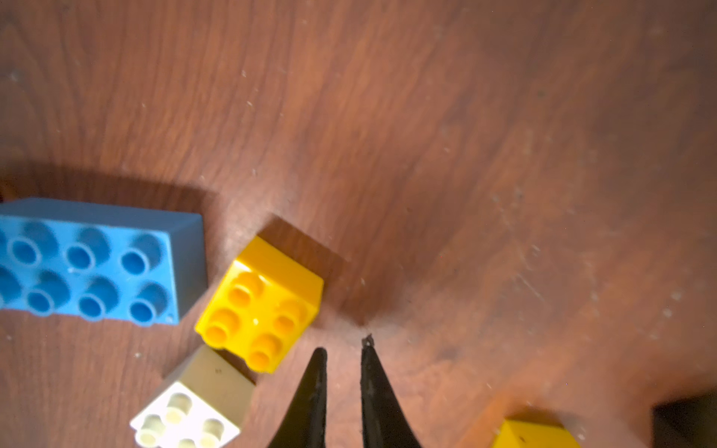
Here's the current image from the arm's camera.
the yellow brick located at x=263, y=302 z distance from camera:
7.9 cm
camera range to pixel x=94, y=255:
7.2 cm
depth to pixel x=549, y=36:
7.6 cm
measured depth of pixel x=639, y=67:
7.9 cm
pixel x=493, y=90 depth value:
8.1 cm
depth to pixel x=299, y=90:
8.0 cm
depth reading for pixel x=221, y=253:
9.6 cm
